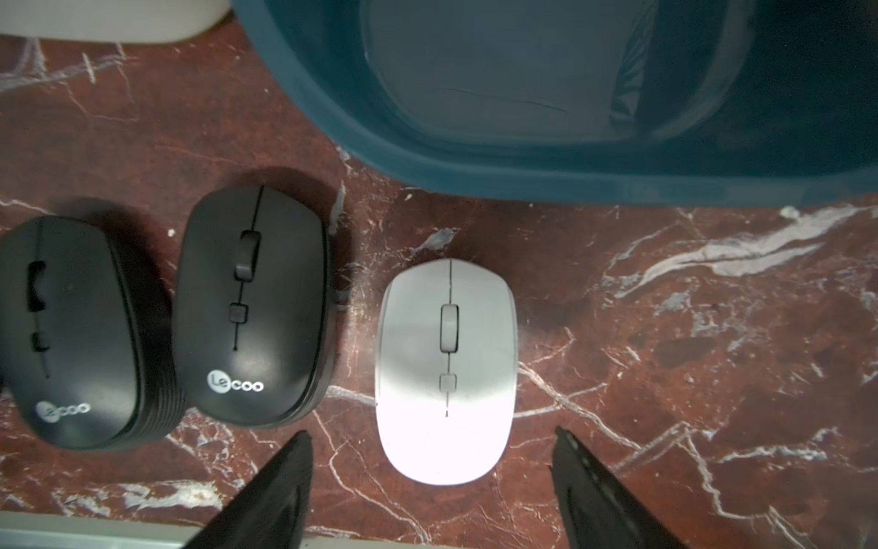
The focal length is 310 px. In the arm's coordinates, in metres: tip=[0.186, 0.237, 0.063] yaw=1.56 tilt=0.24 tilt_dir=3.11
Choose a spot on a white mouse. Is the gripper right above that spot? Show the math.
White mouse: at (447, 371)
Going straight down, the gripper lands at: (434, 396)
Error right in the picture ≈ 0.005 m
Error up in the picture ≈ 0.009 m
Picture right, in the arm's axes = (cos(yaw), sin(yaw)) = (cos(1.56), sin(1.56)) = (0.011, 1.000)
Picture up, in the arm's axes = (-sin(yaw), cos(yaw)) = (-1.000, 0.011)
Move = error right × picture right + error up × picture up = 0.005 × (0.011, 1.000) + 0.009 × (-1.000, 0.011) = (-0.009, 0.005) m
Target = tip + move = (0.186, 0.237) + (-0.009, 0.005) = (0.177, 0.242) m
Distance to move = √((-0.009)² + 0.005²) = 0.010 m
Lined up (within 0.02 m)? 0.010 < 0.02, so yes
